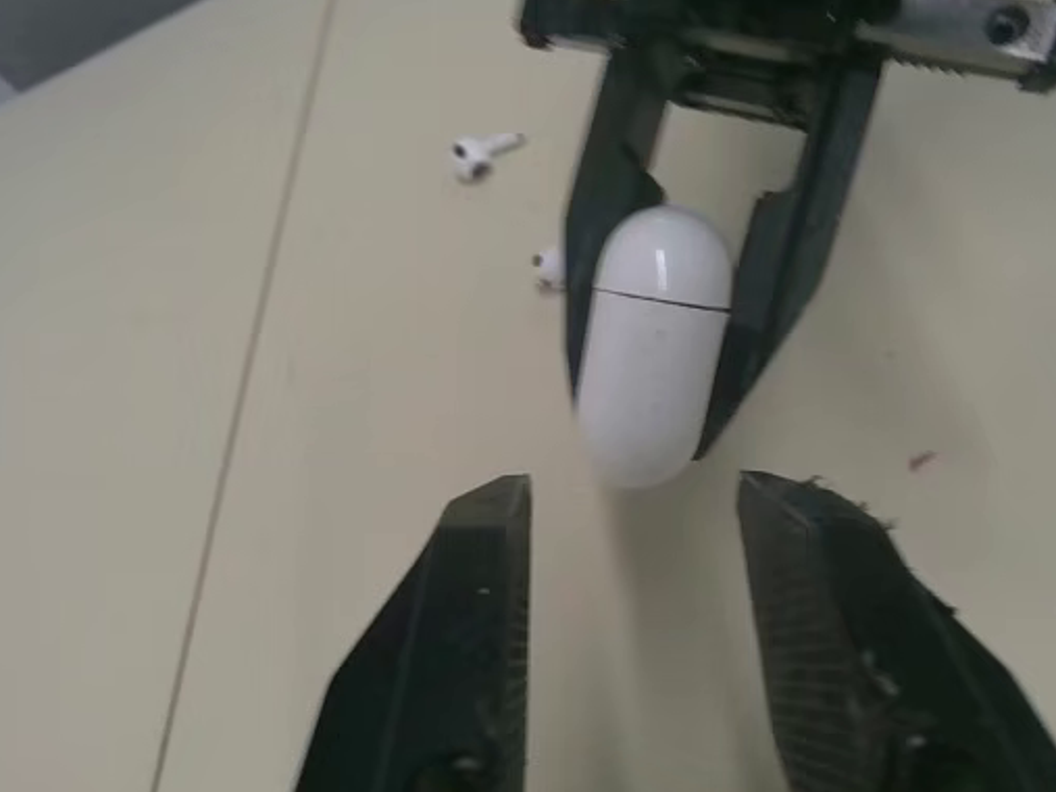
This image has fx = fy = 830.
is the earbud case over 40 millimetres wide
No.
Guess the length of the earbud case. Give it in mm. A rough figure will do.
Approximately 46 millimetres.
